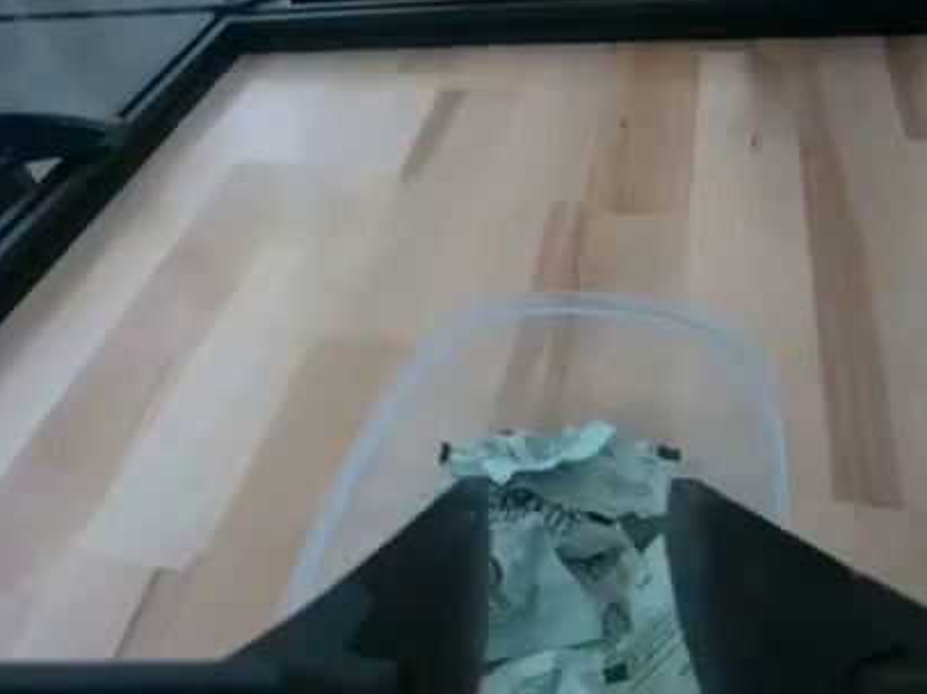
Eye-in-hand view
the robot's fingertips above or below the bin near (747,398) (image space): Below
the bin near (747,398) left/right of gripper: Right
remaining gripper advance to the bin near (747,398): 0.119 metres
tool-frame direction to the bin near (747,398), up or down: Down
